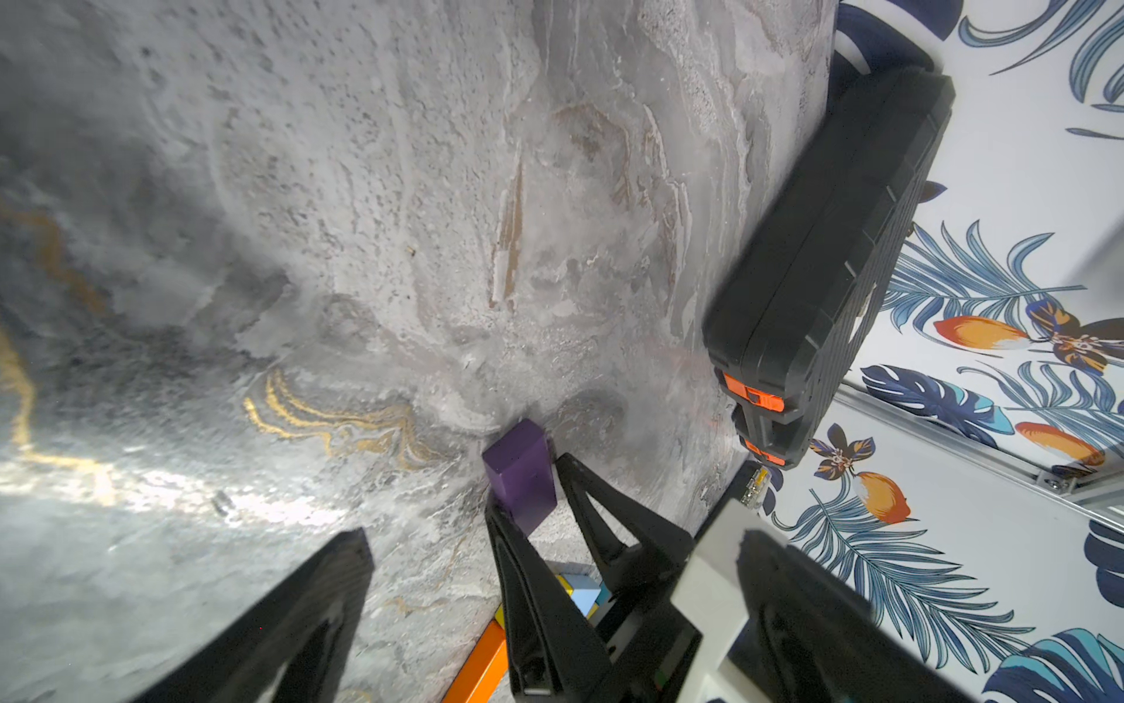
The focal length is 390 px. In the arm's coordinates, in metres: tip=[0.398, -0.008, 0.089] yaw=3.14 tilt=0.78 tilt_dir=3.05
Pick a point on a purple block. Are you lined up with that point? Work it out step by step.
Purple block: pixel (519, 471)
Spot straight below the gripper: (403, 400)
Gap right in the picture ≈ 0.039 m
Gap up in the picture ≈ -0.054 m
Picture right, in the arm's axes = (cos(yaw), sin(yaw)) = (cos(3.14), sin(3.14)) = (-1.000, 0.002)
Picture up, in the arm's axes = (-sin(yaw), cos(yaw)) = (-0.002, -1.000)
Move = gap right * picture right + gap up * picture up = 0.039 * (-1.000, 0.002) + (-0.054) * (-0.002, -1.000) = (-0.039, 0.054) m
New position = tip + move = (0.398, -0.008) + (-0.039, 0.054) = (0.359, 0.046) m
Distance to move = sqrt((-0.039)^2 + 0.054^2) = 0.067 m
Lined up (within 0.02 m)? 0.067 >= 0.02, so no
